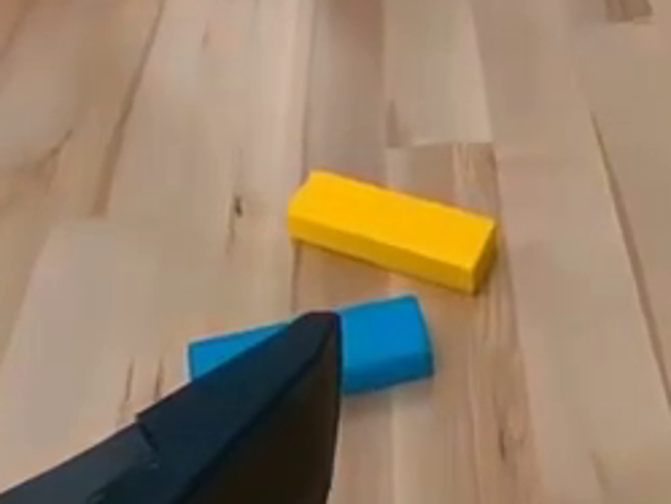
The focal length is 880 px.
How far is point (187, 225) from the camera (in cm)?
33.3
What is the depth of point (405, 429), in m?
0.272
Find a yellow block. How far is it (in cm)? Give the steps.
Position in the image: (421, 238)
Opposite edges: (294, 199), (493, 260)
Size in pixels = sqrt((493 - 294)^2 + (260 - 199)^2) = 208 px
Actual size: about 7.7 cm
Depth = focal length * actual size / size in pixels = 880 * 7.7 / 208 = 32.6 cm
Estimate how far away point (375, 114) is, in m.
0.378
